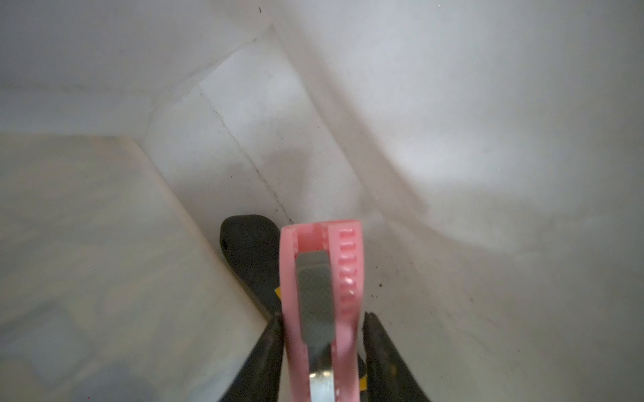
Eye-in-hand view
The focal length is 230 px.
The side of the gripper that the pink art knife at (348, 257) is on is the right.
The camera depth at the pink art knife at (348, 257) is 8.6 cm.
